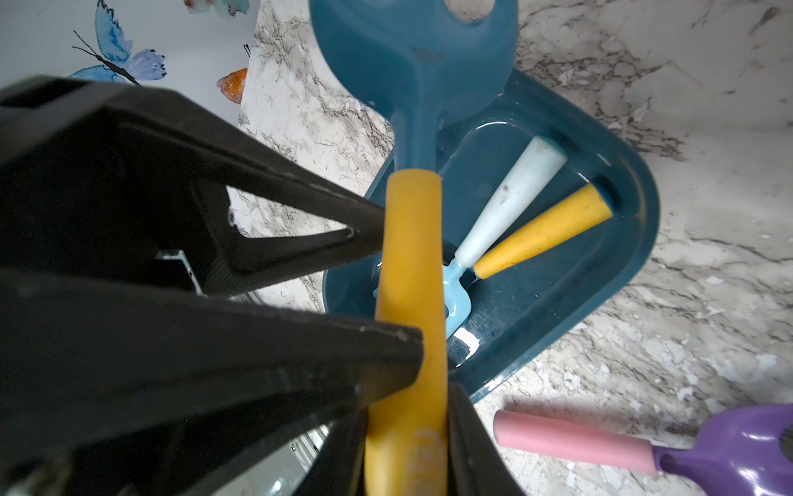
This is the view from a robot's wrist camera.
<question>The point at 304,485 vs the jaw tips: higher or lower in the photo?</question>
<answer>The point at 304,485 is lower in the photo.</answer>
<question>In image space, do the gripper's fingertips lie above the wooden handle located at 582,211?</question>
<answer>No.</answer>
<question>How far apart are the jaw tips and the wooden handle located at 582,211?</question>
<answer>Estimated at 16.2 centimeters.</answer>
